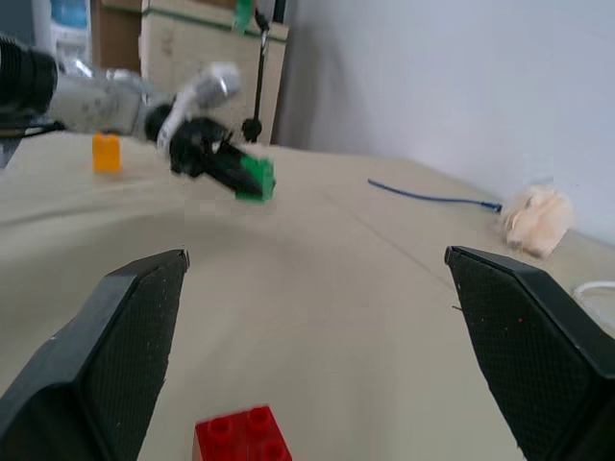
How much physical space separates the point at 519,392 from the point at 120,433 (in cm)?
7.3

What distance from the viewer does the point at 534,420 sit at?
68mm

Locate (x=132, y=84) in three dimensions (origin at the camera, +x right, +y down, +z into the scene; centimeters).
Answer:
(-16.9, -14.4, 37.8)

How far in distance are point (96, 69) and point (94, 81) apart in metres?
0.019

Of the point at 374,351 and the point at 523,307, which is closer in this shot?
the point at 523,307

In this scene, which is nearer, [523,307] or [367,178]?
[523,307]

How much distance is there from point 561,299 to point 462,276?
1.11 inches

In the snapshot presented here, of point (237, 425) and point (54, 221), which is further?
point (54, 221)

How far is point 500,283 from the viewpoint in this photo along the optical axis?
3.11 inches

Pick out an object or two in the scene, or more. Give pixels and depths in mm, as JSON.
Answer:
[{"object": "yellow-orange cube", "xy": [107, 152], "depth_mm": 476}]

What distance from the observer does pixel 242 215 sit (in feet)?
1.408

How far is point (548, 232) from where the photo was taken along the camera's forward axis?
0.490 m

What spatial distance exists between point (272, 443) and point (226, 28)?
3.863 feet

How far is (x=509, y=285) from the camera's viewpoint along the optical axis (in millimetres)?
75

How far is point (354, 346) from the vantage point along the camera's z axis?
0.264m

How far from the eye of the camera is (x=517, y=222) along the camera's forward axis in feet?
1.675

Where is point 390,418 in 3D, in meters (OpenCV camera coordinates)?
(0.050, 0.106, 0.211)

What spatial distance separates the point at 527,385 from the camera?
70mm
